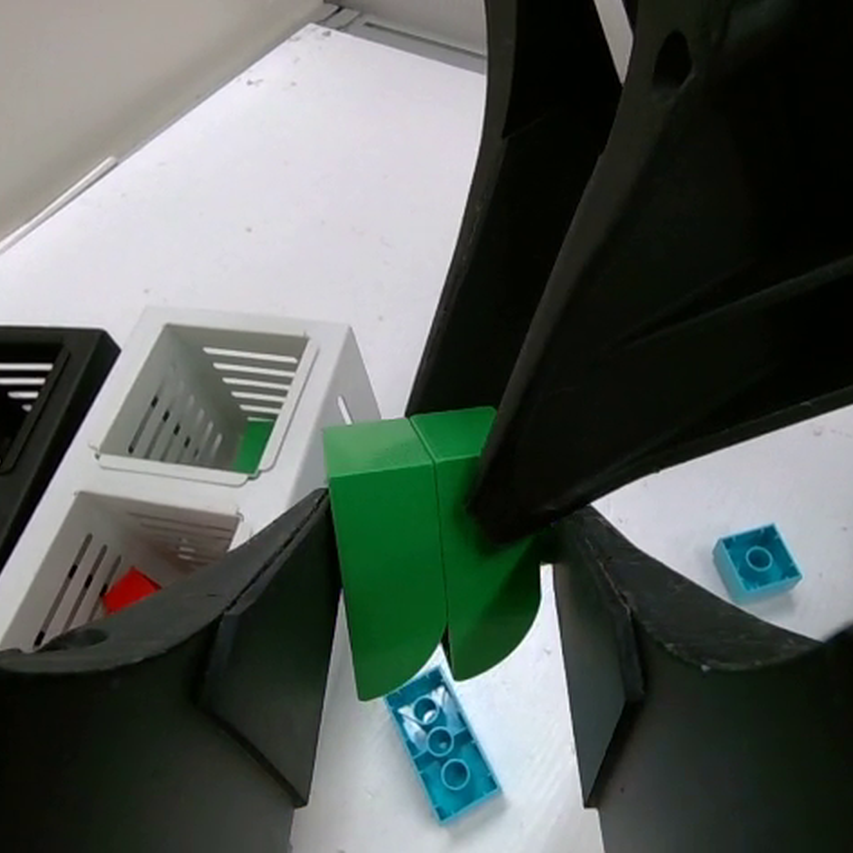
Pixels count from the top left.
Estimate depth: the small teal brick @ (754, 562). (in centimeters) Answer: 37.2cm
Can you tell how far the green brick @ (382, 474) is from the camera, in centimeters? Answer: 12.4cm
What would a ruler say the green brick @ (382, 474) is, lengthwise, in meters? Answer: 0.051m
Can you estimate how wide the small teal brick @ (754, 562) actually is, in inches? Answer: 1.5in
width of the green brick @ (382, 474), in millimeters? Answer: 18mm
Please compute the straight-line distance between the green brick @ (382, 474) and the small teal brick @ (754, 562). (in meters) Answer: 0.304m
